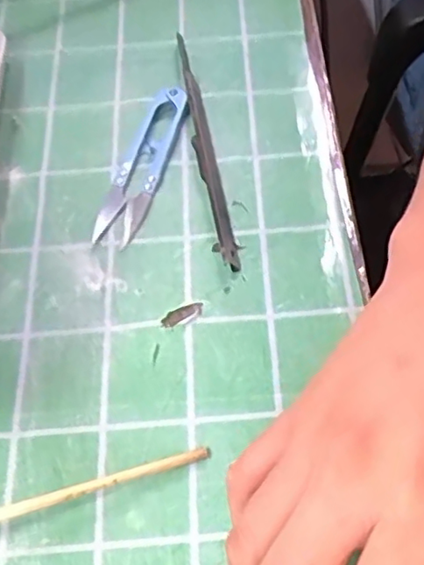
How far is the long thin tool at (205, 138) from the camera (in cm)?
33.2
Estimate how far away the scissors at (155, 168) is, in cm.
32.7
